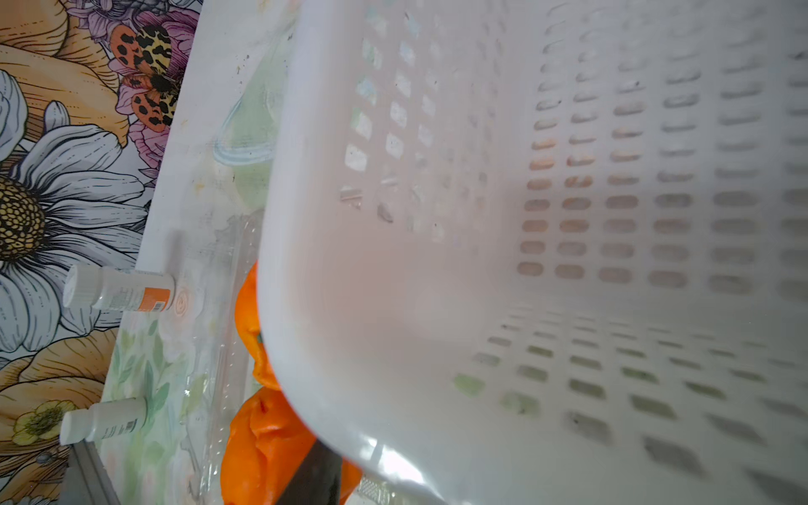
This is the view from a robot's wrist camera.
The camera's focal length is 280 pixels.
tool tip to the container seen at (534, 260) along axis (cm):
6
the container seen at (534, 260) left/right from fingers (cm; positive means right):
+6
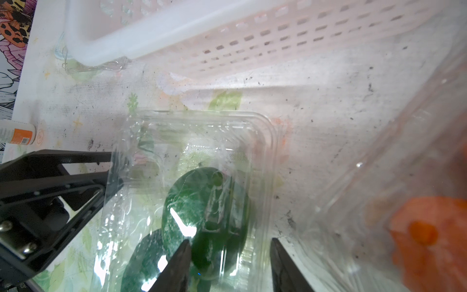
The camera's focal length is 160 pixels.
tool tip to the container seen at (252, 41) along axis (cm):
7
